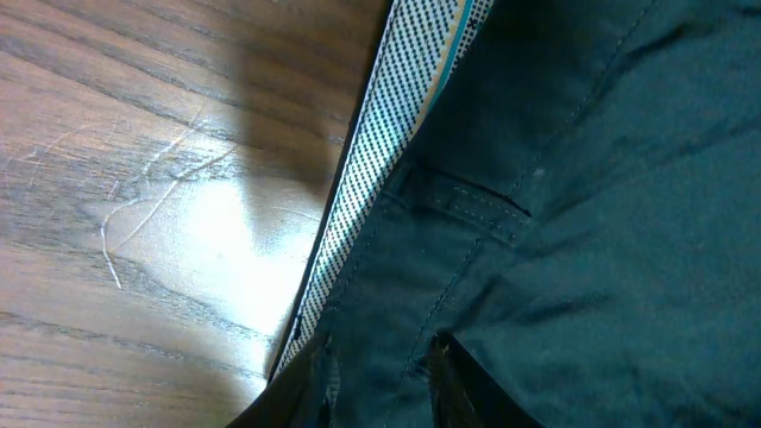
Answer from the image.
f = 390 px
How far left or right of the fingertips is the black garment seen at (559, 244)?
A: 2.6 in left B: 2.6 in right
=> B
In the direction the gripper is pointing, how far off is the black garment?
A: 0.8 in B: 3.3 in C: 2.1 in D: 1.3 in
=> C
